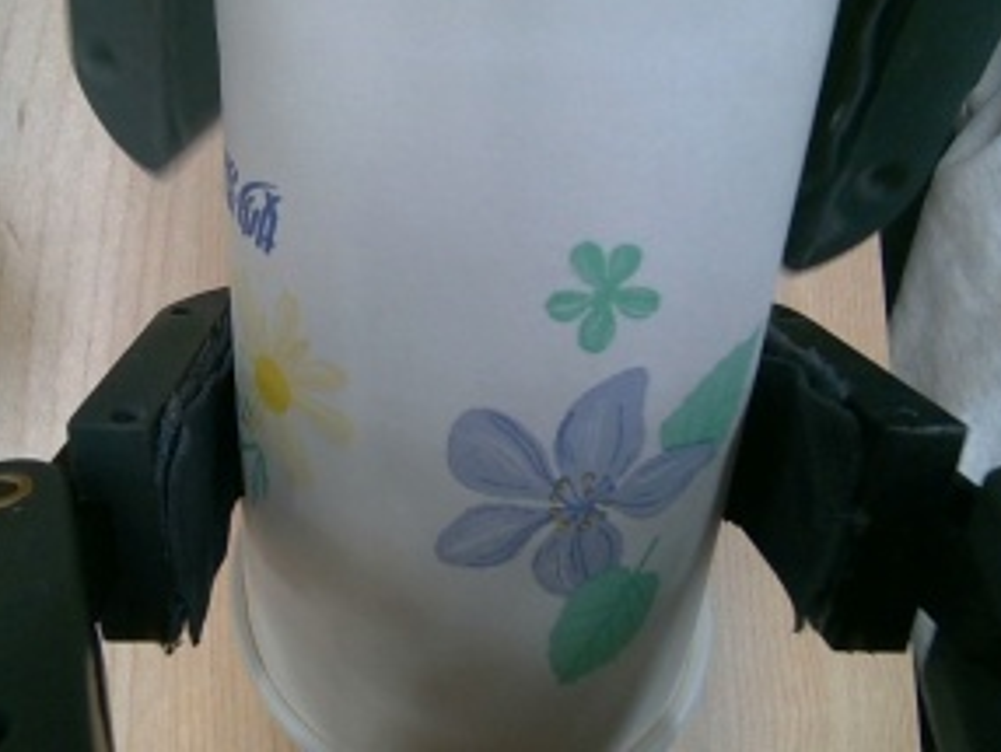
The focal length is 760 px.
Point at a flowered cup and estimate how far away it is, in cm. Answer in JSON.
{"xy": [523, 78], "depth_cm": 4.5}
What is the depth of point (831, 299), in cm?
18.9
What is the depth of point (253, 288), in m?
0.062
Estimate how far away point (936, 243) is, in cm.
19.0
